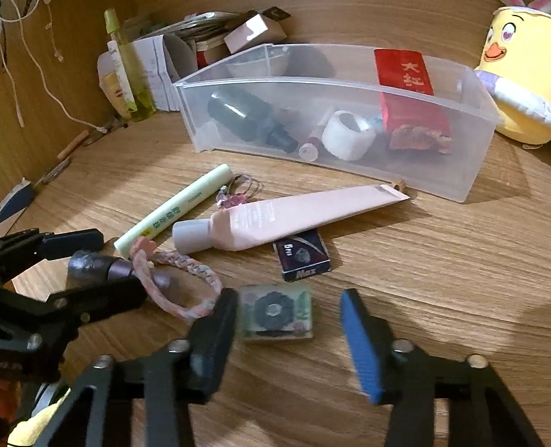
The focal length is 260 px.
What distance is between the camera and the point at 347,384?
0.097 meters

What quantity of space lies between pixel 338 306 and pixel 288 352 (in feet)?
0.111

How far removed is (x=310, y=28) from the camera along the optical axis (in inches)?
13.15

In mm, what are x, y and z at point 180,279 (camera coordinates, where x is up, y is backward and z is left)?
(-34, -150, 58)

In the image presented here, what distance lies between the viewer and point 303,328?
4.28 inches

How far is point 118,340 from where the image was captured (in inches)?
4.95

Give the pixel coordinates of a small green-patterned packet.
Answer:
(276,316)

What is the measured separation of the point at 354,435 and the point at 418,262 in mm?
99

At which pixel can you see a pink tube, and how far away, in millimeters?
(292, 217), 153 millimeters

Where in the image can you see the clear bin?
[335, 166]

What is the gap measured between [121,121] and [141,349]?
0.431 meters

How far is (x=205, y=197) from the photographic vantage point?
0.195 m

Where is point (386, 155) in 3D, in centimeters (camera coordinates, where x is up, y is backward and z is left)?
(4.8, -16.6, -7.6)

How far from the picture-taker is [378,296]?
12.4 centimetres

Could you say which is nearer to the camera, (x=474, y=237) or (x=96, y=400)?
(x=96, y=400)

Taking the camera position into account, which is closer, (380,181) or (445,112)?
(445,112)

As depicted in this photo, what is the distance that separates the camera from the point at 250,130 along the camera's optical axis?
0.211 metres

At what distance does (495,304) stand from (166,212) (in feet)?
0.726

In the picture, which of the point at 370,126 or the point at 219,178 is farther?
the point at 219,178

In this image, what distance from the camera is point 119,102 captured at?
0.377 m

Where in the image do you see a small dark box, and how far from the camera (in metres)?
(303,259), 0.140 metres
